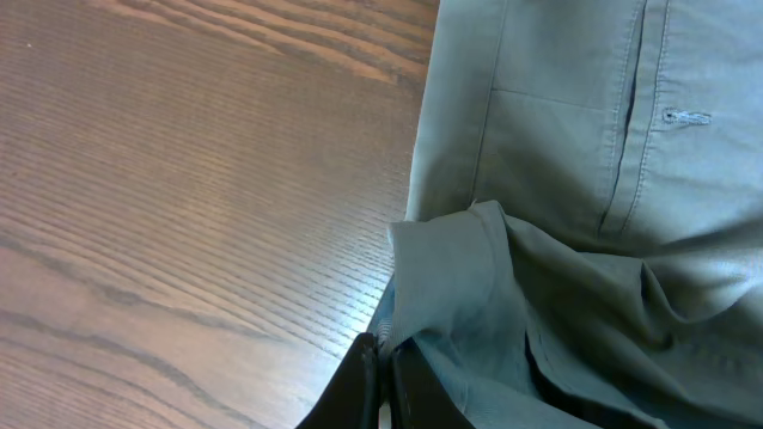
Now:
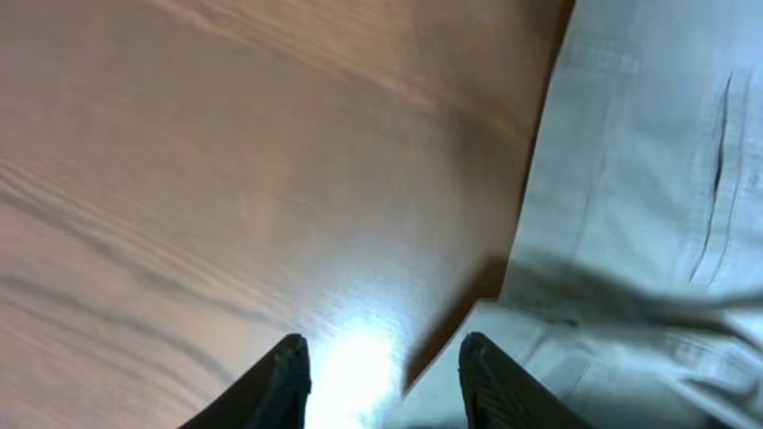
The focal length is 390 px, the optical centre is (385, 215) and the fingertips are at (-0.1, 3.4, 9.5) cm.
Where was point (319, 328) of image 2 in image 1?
[284, 329]
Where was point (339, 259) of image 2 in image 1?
[295, 255]
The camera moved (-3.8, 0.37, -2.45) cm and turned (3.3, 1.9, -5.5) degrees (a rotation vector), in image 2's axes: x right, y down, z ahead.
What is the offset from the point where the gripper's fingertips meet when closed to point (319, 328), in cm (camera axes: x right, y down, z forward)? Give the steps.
In image 1: (284, 329)
Lens distortion: small
Corrected for the turn = (284, 329) rotated by (-3.3, -1.9, 5.5) degrees = (256, 344)
Disparity in x = 256 - 319 = -63 px
Pixels from centre = 256 - 385 = -129 px
Depth = (focal length * move right - pixels from centre * move ahead) / disparity = (390 * (-3.8) - (-129) * (-2.45)) / (-63) = (-1482 - 316.05) / (-63) = -1798.05 / (-63) = 28.5 cm
Right of the camera = (x - centre x) * depth / focal length = (319 - 385) * 28.5 / 390 = -4.8 cm
Down from the camera = (y - centre y) * depth / focal length = (328 - 215) * 28.5 / 390 = 8.3 cm
From the fingertips = (right, down, depth) - fingertips = (-4.8, 8.3, 28.5) - (-0.1, 3.4, 9.5) = (-4.7, 4.9, 19.0) cm
Between the fingers? no
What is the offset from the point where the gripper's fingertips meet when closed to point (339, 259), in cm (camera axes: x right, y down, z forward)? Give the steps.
In image 1: (295, 255)
Lens distortion: small
Corrected for the turn = (295, 255) rotated by (-3.3, -1.9, 5.5) degrees = (276, 269)
Disparity in x = 276 - 339 = -63 px
Pixels from centre = 276 - 385 = -109 px
Depth = (focal length * move right - pixels from centre * move ahead) / disparity = (390 * (-3.8) - (-109) * (-2.45)) / (-63) = (-1482 - 267.05) / (-63) = -1749.05 / (-63) = 27.8 cm
Right of the camera = (x - centre x) * depth / focal length = (339 - 385) * 27.8 / 390 = -3.3 cm
Down from the camera = (y - centre y) * depth / focal length = (259 - 215) * 27.8 / 390 = 3.1 cm
From the fingertips = (right, down, depth) - fingertips = (-3.3, 3.1, 27.8) - (-0.1, 3.4, 9.5) = (-3.2, -0.3, 18.3) cm
Between the fingers? no
